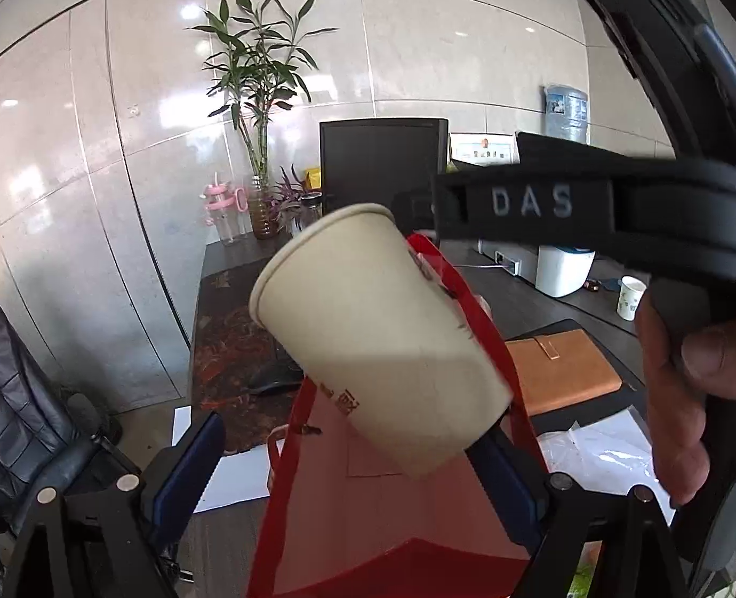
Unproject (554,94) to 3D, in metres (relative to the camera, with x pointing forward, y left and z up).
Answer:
(1.323, -1.034, 1.132)

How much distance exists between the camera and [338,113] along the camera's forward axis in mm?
1164

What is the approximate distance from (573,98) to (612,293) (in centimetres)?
129.0

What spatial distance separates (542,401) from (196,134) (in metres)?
1.30

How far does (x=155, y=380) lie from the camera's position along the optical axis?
1.38m

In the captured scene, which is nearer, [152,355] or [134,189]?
[134,189]

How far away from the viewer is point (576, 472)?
321mm

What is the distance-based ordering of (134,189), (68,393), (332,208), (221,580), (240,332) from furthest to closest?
(68,393)
(134,189)
(332,208)
(240,332)
(221,580)

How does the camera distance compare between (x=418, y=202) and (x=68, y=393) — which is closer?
(x=418, y=202)

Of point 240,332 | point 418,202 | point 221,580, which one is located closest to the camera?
point 418,202

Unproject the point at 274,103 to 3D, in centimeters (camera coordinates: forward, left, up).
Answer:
(104.1, 33.5, 74.2)

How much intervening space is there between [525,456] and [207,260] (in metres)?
1.17

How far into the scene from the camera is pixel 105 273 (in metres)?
1.06

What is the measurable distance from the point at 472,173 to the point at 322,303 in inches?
1.89

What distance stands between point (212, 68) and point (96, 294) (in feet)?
3.43

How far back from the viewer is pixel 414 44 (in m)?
1.10

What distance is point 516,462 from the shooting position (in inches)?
3.06

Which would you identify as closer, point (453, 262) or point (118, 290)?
point (453, 262)

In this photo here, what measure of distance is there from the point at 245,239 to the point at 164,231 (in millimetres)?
350

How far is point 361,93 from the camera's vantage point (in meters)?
1.15

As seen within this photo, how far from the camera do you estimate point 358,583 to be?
0.07m

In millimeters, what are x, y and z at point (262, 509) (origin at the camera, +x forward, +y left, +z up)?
(333, 130, -263)

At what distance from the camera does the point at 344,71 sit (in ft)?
3.54
